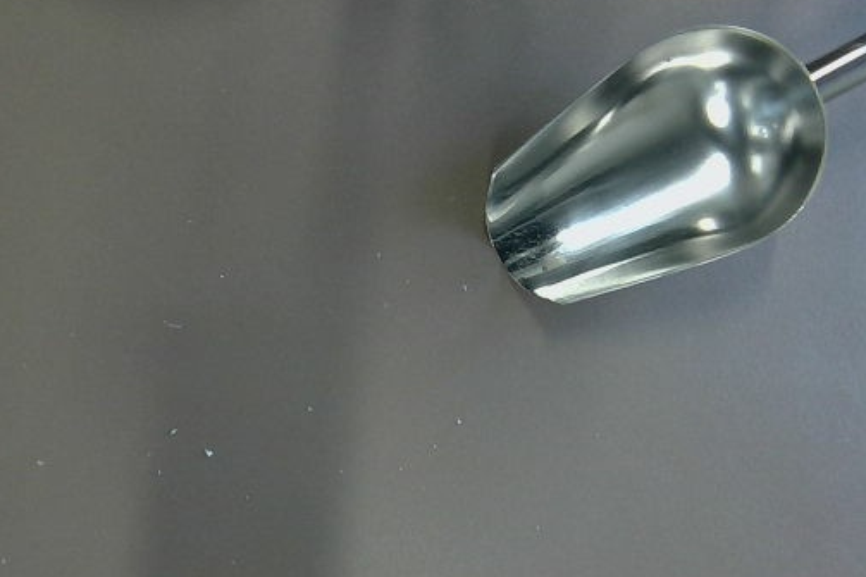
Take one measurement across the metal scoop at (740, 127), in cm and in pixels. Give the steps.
Physical size: about 9.2 cm
Edges: (695, 31), (785, 222)
Apparent size = sqrt((785 - 695)^2 + (222 - 31)^2) = 211 px
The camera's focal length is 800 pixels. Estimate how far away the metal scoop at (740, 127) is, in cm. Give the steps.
Distance from the camera = focal length * physical size / apparent size = 800 * 9.2 / 211 = 34.9 cm
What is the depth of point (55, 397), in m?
0.377
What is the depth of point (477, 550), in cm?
37.4
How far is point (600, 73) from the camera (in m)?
0.382
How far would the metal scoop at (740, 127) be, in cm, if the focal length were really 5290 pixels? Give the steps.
Distance from the camera = focal length * physical size / apparent size = 5290 * 9.2 / 211 = 230.7 cm
